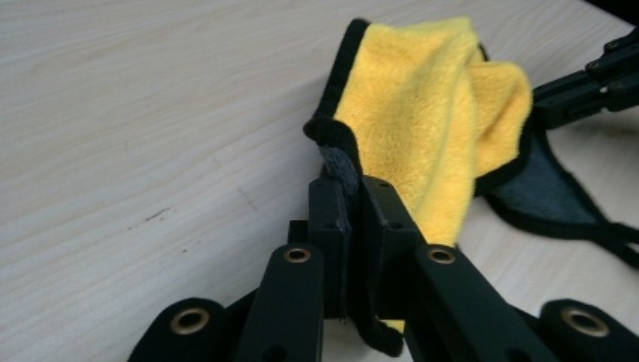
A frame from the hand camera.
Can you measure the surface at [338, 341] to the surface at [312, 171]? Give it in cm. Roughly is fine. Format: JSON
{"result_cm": 10}
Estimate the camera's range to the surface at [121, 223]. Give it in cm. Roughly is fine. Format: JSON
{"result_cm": 16}
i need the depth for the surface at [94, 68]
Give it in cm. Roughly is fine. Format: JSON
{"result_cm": 23}
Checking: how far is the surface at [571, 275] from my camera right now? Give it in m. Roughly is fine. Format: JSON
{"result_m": 0.19}
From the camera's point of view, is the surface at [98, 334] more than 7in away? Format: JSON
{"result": false}
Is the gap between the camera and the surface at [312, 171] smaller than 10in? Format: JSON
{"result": true}
